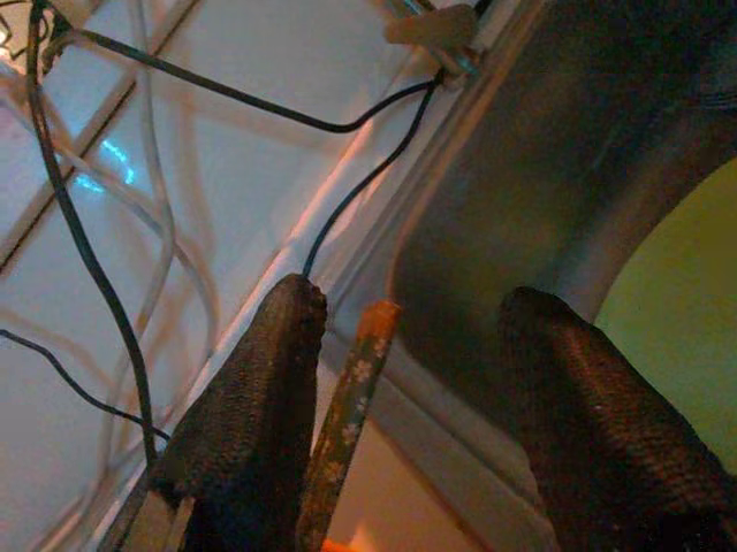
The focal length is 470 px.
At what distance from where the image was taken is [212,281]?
383 mm

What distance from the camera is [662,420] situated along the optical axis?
2.43 inches

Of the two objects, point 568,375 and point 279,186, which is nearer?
point 568,375

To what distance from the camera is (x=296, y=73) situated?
37.3 centimetres

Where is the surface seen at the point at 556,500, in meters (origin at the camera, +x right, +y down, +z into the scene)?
(0.029, 0.035, 0.073)

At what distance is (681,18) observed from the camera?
35.5 centimetres

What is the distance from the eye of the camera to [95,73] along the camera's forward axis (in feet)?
0.995

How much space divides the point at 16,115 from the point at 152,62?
0.323 ft

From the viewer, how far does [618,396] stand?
6.5cm

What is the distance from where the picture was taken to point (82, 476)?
359 millimetres

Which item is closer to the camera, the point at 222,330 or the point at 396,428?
the point at 396,428

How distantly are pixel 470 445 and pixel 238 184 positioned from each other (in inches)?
11.40

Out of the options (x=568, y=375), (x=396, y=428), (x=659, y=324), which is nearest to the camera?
(x=568, y=375)

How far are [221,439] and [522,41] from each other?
36.2 cm

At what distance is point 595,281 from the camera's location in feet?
1.157

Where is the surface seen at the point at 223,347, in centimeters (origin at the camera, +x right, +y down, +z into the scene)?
(-12.6, 5.9, 39.1)

